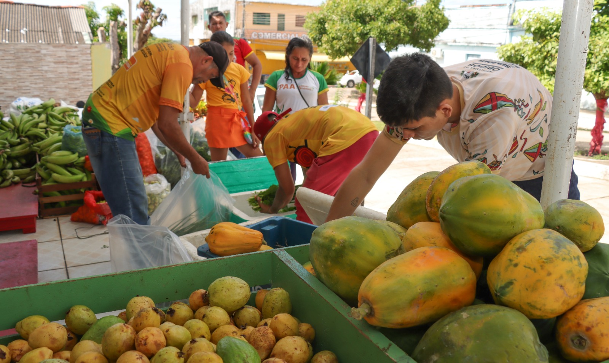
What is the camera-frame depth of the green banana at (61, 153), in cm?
509.0
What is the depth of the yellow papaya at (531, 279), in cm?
94.7
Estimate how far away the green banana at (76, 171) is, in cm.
512.9
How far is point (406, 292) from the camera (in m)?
1.007
